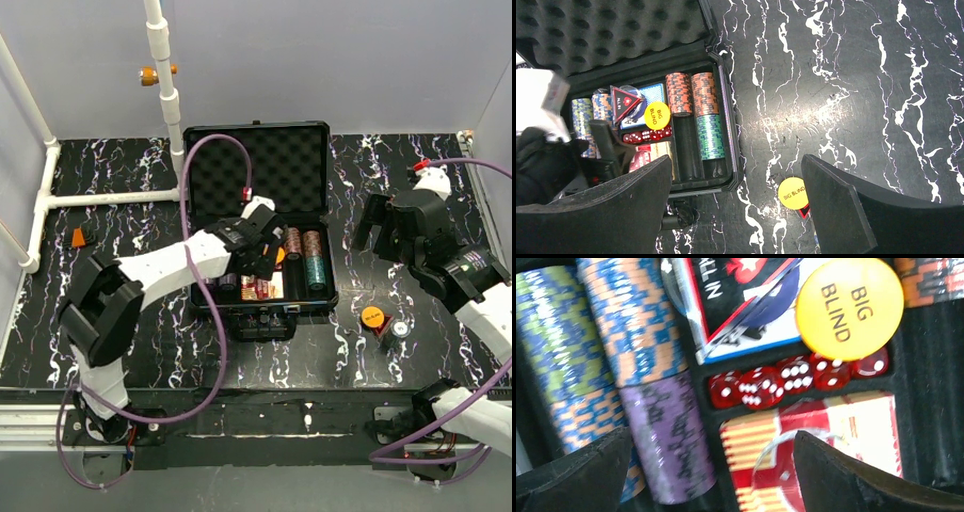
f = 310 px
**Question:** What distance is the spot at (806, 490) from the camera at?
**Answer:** 13.0 centimeters

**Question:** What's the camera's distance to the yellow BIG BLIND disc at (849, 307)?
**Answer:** 15.2 centimeters

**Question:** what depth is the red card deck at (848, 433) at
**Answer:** 16.4 centimeters

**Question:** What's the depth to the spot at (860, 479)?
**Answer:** 8.8 centimeters

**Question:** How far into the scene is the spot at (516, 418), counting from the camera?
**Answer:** 16.2 centimeters

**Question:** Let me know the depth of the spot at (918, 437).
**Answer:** 18.1 centimeters

